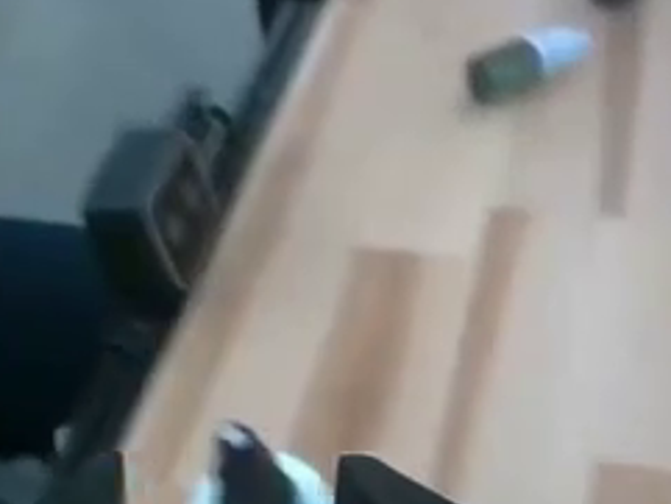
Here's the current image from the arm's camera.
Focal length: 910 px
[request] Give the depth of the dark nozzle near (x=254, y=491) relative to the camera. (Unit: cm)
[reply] 15.4 cm
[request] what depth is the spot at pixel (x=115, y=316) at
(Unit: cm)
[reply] 33.4 cm
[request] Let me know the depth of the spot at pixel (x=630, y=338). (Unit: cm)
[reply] 30.4 cm
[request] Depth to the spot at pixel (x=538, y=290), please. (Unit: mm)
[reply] 322 mm
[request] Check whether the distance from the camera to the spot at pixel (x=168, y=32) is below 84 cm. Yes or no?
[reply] No
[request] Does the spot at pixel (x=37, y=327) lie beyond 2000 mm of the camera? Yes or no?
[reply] No
